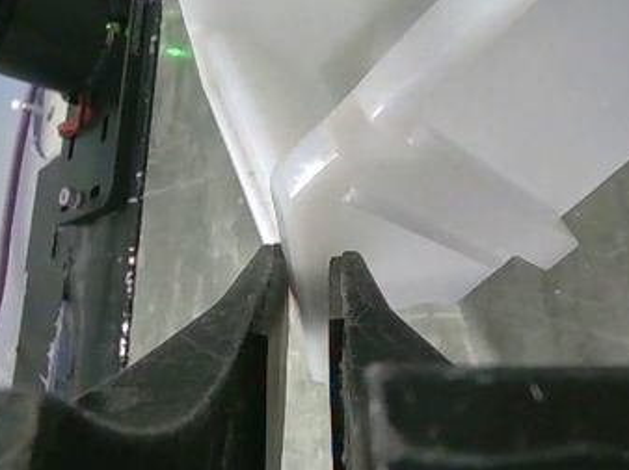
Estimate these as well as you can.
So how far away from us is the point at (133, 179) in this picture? roughly 371 millimeters
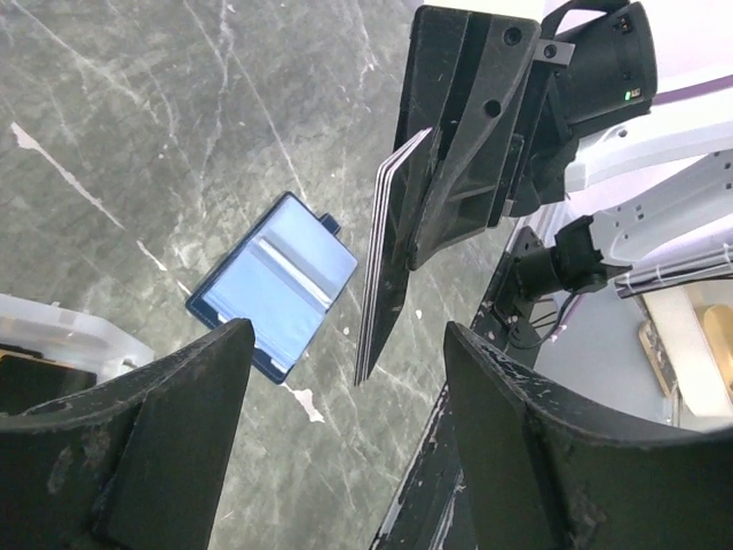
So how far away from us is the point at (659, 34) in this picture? roughly 631 millimeters
